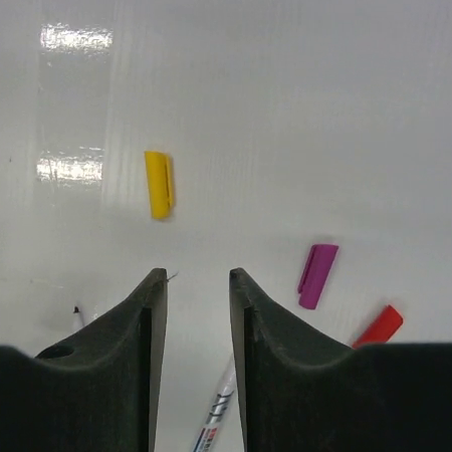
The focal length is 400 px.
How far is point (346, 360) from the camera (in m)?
0.038
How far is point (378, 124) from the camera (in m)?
0.225
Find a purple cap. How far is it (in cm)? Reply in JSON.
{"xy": [321, 254], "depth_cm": 23.2}
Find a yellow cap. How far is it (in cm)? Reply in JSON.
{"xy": [157, 161], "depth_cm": 23.9}
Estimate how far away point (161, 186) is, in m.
0.242
